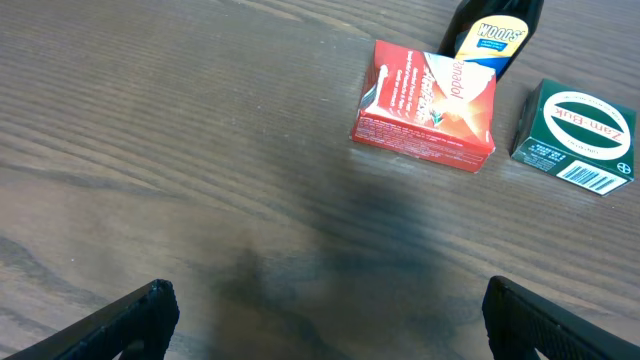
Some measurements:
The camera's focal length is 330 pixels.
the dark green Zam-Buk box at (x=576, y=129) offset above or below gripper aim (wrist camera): up: 10mm
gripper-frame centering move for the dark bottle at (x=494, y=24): right: 108mm and up: 71mm
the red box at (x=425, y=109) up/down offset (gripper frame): up: 24mm
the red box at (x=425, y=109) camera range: 200mm
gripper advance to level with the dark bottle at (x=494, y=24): 154mm
